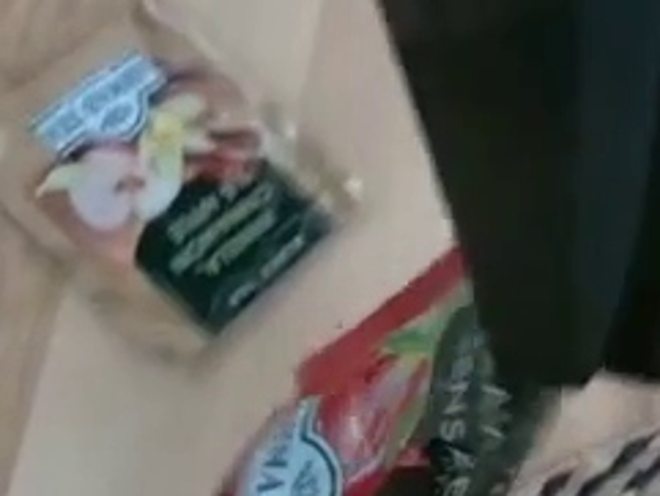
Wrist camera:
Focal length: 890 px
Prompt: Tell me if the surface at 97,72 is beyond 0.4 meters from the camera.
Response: No.

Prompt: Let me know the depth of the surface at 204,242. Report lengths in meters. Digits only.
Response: 0.208

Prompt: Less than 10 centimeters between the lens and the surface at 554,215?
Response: Yes.

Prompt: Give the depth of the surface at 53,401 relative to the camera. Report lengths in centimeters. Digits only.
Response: 18.7

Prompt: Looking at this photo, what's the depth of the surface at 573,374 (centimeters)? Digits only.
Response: 8.2

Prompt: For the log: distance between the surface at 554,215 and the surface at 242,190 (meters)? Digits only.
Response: 0.144

